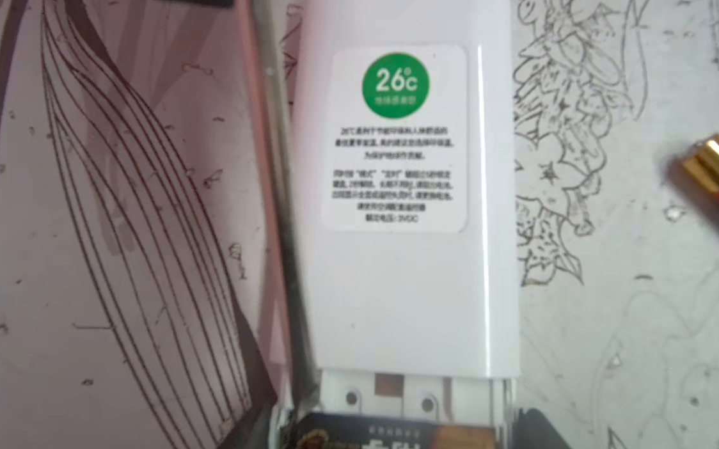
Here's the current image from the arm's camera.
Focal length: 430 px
Answer this for the image: the spot at 564,320 closer to the camera than the spot at 99,317?
Answer:
Yes.
Answer this for the image: the spot at 158,209 closer to the camera than the bench at 666,433?
Answer:
No.
Answer this for the image: the remote control at 401,293 closer to the camera than the spot at 196,410?
Answer:
Yes.
What's the camera depth reading for the spot at 497,93?
Answer:
3.8 inches.
Does the spot at 542,81 sit beyond the 7.2 inches mark from the camera?
Answer:
No.
What's the camera depth reading for the spot at 609,413?
Answer:
3.8 inches.
Length of the straight line joining the remote control at 401,293 and the bench at 666,433?
Answer:
2.6 inches.
